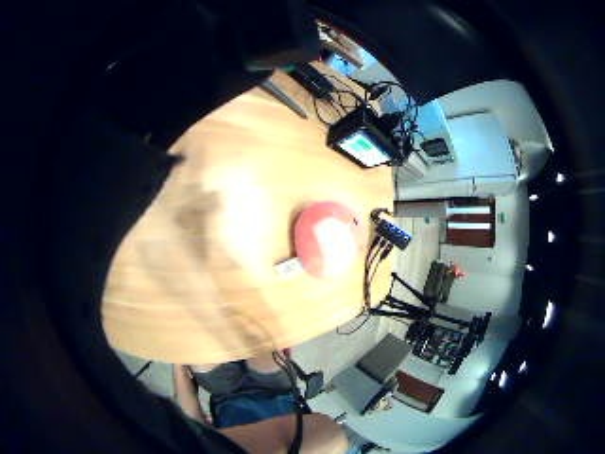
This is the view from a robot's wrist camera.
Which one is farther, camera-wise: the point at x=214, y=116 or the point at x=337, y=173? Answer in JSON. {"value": "point at x=337, y=173"}
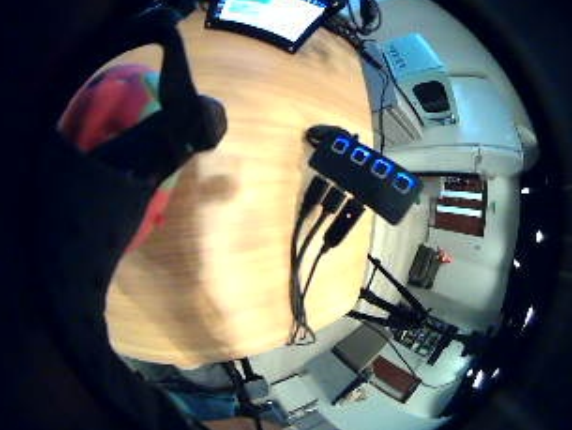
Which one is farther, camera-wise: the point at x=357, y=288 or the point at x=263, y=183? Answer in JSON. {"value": "point at x=357, y=288"}
